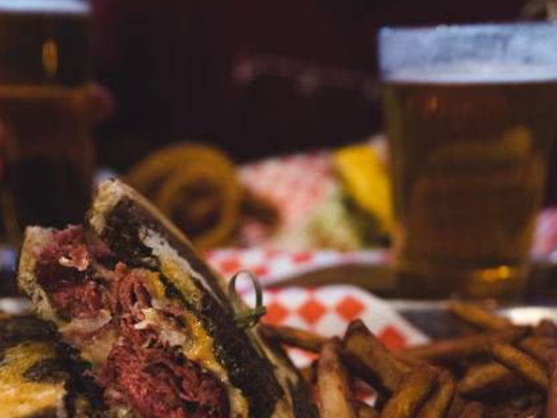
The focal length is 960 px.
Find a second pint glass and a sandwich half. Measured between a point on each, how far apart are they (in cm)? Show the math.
Second pint glass: at (470, 151), depth ≈ 45.5 cm
Sandwich half: at (183, 390), depth ≈ 31.2 cm
Offset in the image plane ≈ 16.3 cm
Depth offset = 45.5 - 31.2 = 14.3 cm
Distance = √(offset in the image plane² + depth offset²) = √(16.3² + 14.3²) = 21.7 cm
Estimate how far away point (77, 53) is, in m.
0.52
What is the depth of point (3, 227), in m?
0.54
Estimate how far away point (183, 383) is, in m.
0.31
